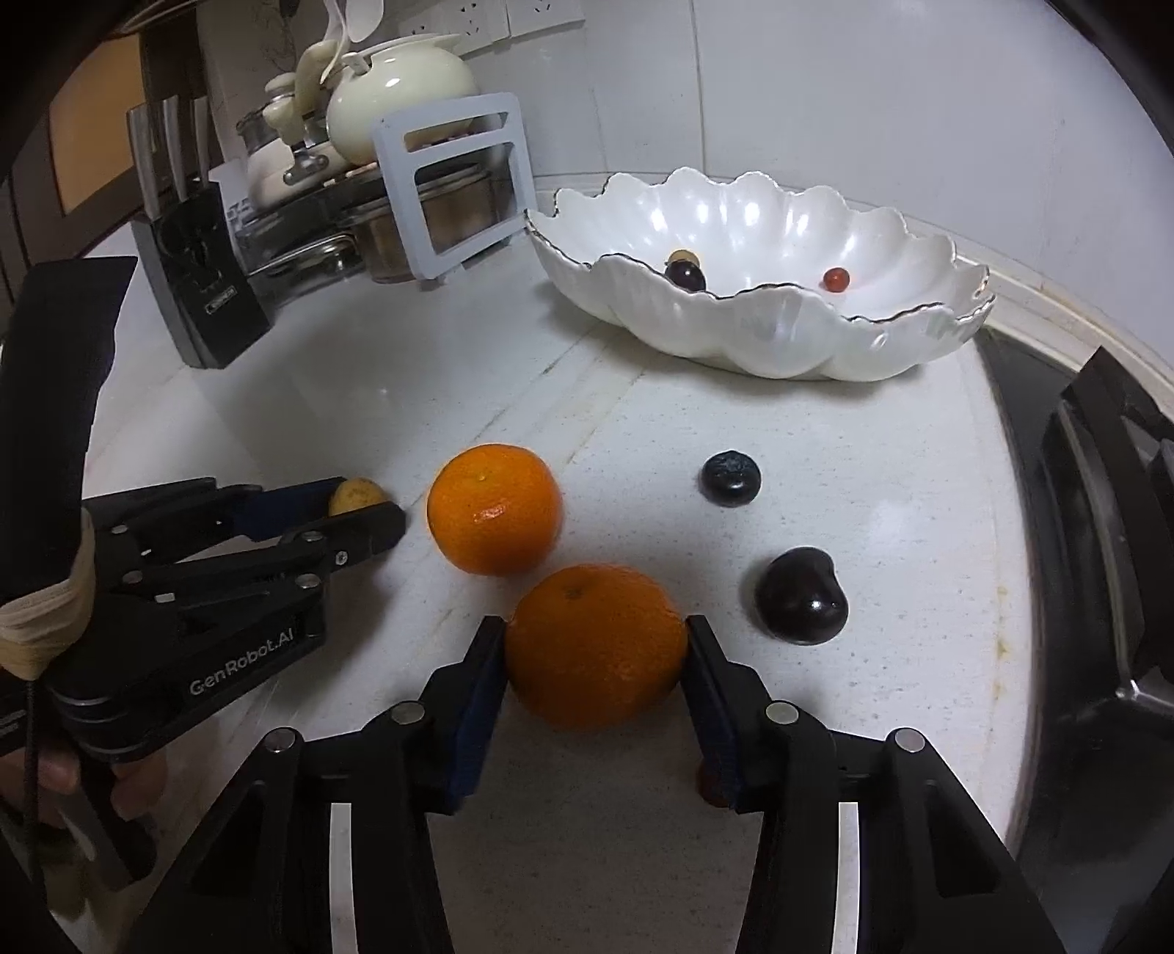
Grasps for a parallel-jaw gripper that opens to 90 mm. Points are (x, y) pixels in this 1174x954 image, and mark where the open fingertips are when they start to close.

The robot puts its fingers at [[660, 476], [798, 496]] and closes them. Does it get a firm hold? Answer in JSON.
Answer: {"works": true}

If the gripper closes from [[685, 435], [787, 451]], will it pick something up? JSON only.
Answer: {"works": false, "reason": "misses"}

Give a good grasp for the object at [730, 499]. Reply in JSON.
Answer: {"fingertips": [[674, 477], [785, 497]]}

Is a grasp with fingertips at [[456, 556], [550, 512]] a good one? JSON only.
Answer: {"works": false, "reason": "too_narrow"}

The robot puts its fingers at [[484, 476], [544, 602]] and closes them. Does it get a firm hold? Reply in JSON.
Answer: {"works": true}

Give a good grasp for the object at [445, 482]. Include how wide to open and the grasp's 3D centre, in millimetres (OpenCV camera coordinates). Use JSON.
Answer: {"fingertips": [[418, 572], [588, 496]], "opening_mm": 66, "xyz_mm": [-31, 10, 155]}

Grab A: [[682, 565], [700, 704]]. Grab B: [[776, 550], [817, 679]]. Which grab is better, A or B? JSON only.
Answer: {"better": "B", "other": "misses"}

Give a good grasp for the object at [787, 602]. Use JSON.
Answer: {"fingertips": [[724, 574], [863, 653]]}

